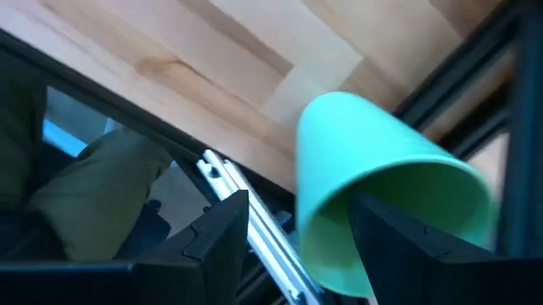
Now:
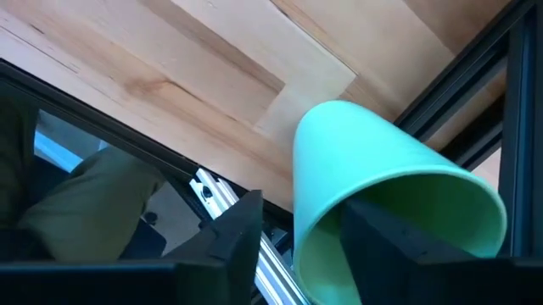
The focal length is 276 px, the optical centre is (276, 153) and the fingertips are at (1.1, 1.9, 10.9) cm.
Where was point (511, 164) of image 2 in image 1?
[515, 150]
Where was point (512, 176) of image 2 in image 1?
[517, 159]
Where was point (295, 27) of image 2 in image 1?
[303, 6]
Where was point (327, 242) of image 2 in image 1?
[331, 228]
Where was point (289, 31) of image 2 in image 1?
[298, 11]
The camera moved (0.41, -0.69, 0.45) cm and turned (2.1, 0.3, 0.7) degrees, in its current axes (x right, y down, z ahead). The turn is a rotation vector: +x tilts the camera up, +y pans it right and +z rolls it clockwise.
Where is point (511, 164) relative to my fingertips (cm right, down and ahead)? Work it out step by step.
Same point in image 1: (515, 150)
Lens distortion: small
Corrected for the turn = (515, 150) rotated by (-2.1, -0.3, -0.7) degrees = (513, 157)
Disparity in y = 157 - 164 = -7 px, too small to triangulate
Depth by eye ≈ 12.6 cm
Right of the camera ≈ 10.9 cm
Down from the camera ≈ 0.5 cm
From the fingertips = (right, down, depth) - fingertips = (10.9, 0.5, 12.6) - (1.1, 1.9, 10.9) = (9.8, -1.4, 1.7) cm
Would closing now pinch that exact spot? no
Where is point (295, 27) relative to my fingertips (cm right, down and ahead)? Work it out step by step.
Same point in image 1: (303, 6)
Lens distortion: small
Corrected for the turn = (303, 6) rotated by (-2.1, -0.3, -0.7) degrees = (299, 19)
Disparity in y = 19 - 27 = -8 px, too small to triangulate
Depth by eye ≈ 18.4 cm
Right of the camera = (x - centre x) × depth / focal length = (295 - 276) × 18.4 / 276 = 1.3 cm
Down from the camera = (y - centre y) × depth / focal length = (27 - 153) × 18.4 / 276 = -8.4 cm
From the fingertips = (right, down, depth) - fingertips = (1.3, -8.4, 18.4) - (1.1, 1.9, 10.9) = (0.2, -10.3, 7.5) cm
Would closing now pinch that exact spot? no
